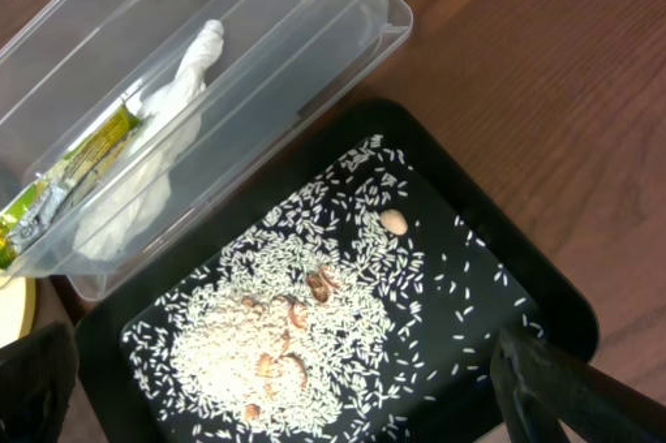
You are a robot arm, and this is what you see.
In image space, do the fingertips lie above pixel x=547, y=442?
Yes.

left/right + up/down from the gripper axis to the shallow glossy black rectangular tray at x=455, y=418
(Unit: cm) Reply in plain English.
To center the shallow glossy black rectangular tray at x=455, y=418 on the tool axis, the gripper moves 10.2 cm to the right and 14.3 cm down.

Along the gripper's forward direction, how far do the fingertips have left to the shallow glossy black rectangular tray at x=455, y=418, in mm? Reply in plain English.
The along-axis distance from the fingertips to the shallow glossy black rectangular tray at x=455, y=418 works out to 100 mm.

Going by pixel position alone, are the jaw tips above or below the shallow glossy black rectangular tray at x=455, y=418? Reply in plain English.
In the image, the jaw tips are above the shallow glossy black rectangular tray at x=455, y=418.

